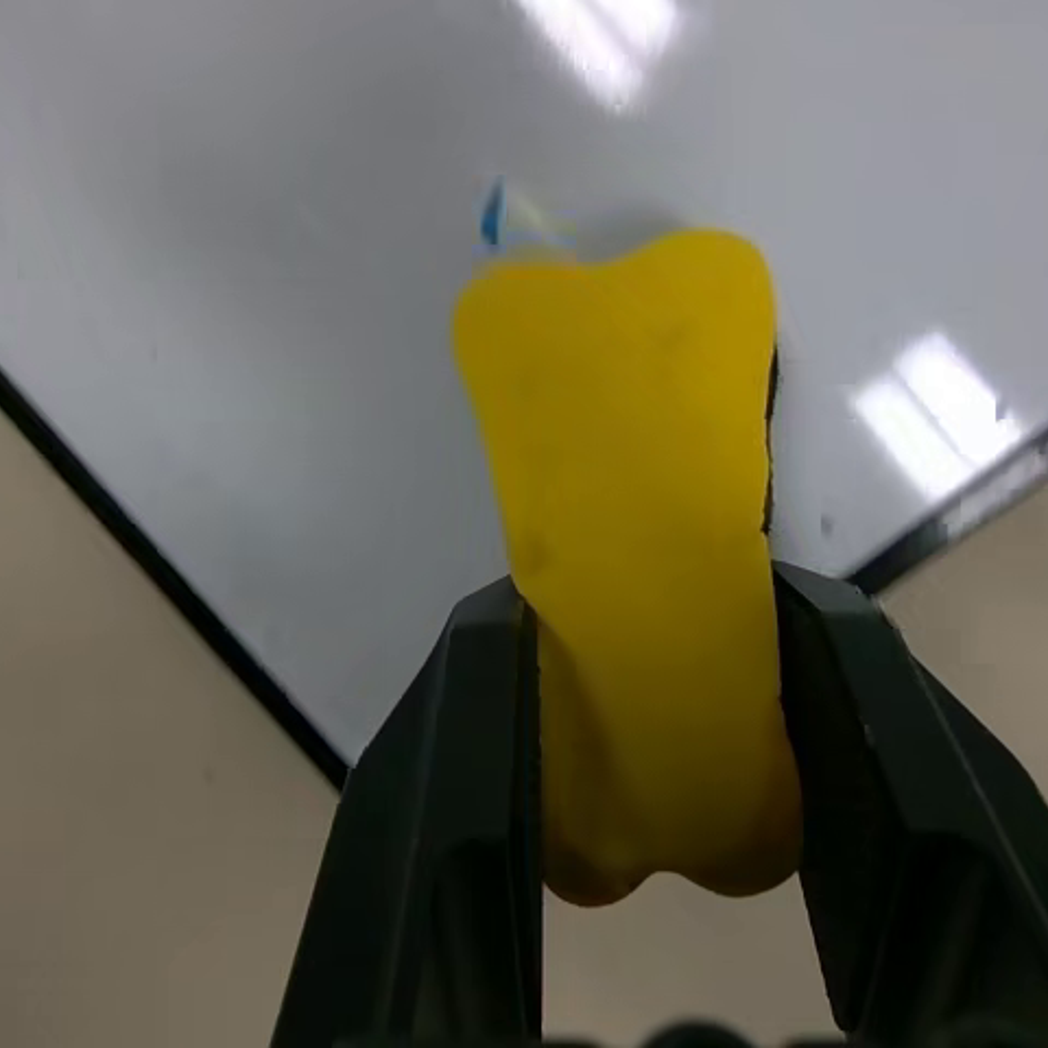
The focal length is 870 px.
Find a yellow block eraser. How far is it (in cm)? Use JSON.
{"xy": [632, 544], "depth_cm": 8.3}
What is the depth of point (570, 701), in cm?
8.2
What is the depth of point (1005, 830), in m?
0.062
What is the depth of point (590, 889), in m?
0.083
